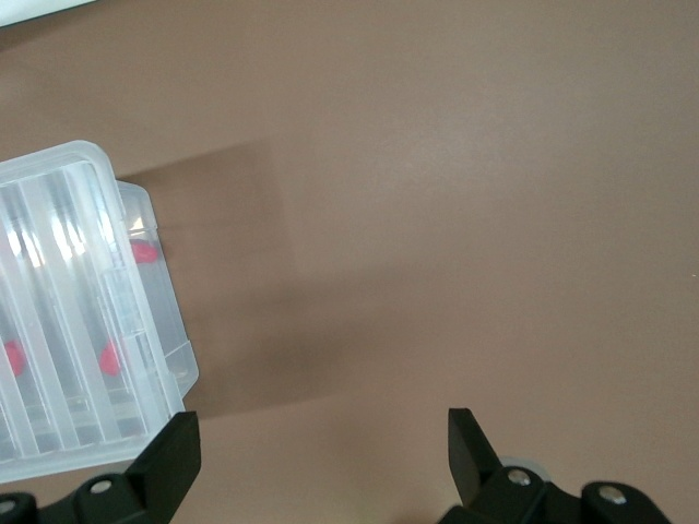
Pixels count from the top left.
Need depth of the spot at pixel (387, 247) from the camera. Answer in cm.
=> approximately 63.9 cm
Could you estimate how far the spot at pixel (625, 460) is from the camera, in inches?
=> approximately 25.4 in
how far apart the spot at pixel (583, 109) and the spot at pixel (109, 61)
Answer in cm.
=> approximately 70.4 cm
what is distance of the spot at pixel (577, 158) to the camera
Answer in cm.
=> approximately 59.4 cm
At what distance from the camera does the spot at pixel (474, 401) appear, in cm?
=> approximately 65.7 cm
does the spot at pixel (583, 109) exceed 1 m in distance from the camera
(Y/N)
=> N
